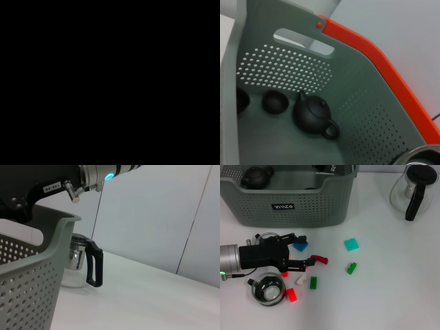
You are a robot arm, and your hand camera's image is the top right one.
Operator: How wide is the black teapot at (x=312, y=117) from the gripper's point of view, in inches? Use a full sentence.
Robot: The black teapot at (x=312, y=117) is roughly 3.4 in across.
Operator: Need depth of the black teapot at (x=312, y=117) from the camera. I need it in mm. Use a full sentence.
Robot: Relative to the camera, the black teapot at (x=312, y=117) sits at a depth of 366 mm.
